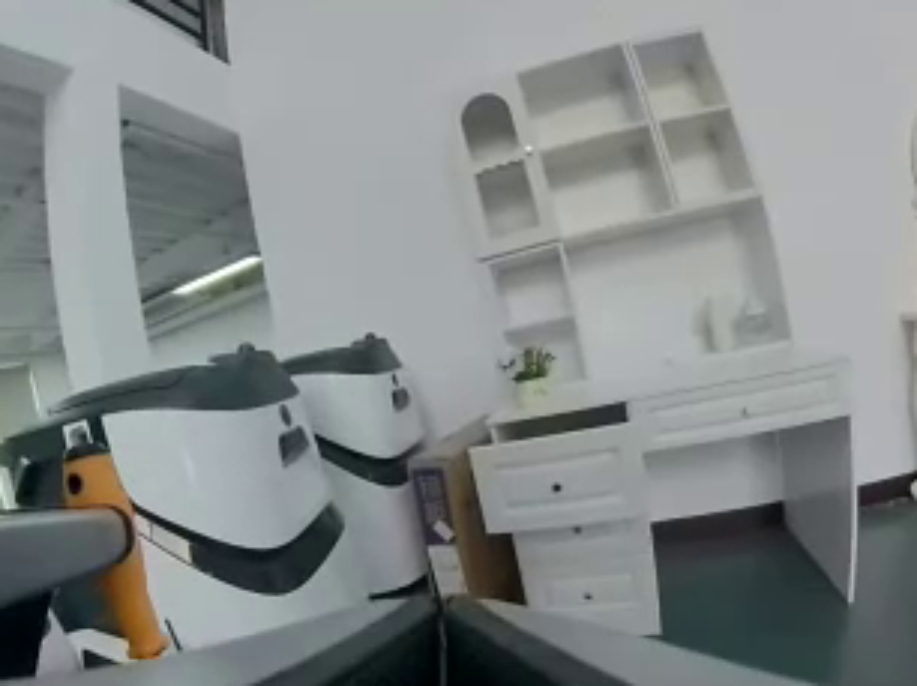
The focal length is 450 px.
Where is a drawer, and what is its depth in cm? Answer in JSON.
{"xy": [576, 477], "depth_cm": 97.2}
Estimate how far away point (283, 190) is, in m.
2.063
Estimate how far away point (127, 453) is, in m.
0.759
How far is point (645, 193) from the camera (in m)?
1.573
